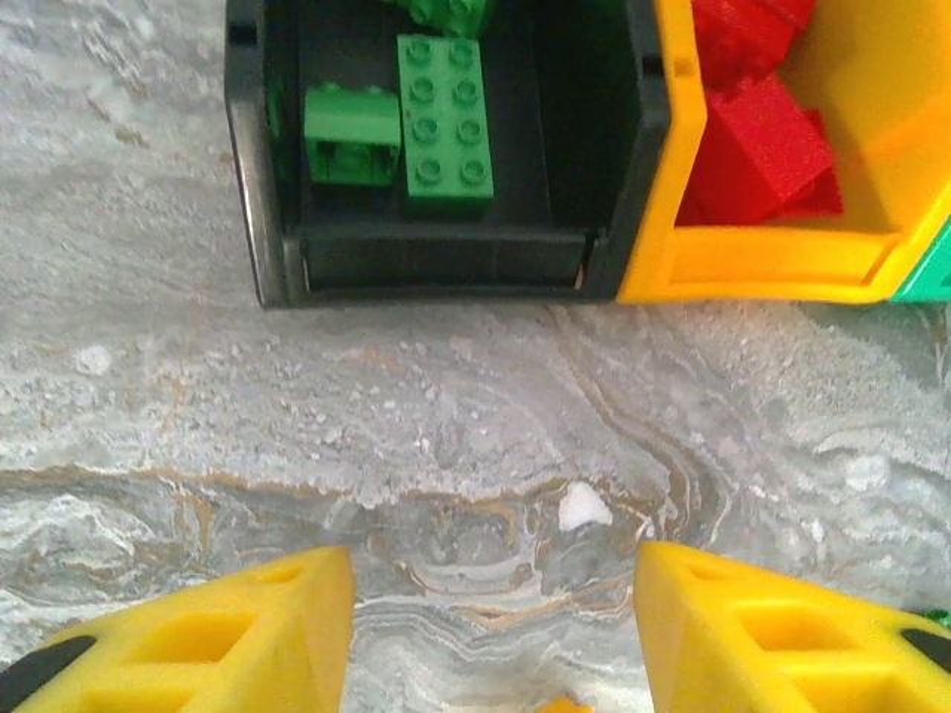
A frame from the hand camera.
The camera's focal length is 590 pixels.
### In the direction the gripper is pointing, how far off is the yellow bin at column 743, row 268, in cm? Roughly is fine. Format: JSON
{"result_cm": 14}

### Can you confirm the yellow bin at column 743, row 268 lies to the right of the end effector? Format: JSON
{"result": true}

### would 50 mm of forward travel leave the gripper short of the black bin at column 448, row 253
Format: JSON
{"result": true}

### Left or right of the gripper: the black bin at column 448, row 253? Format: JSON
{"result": "left"}

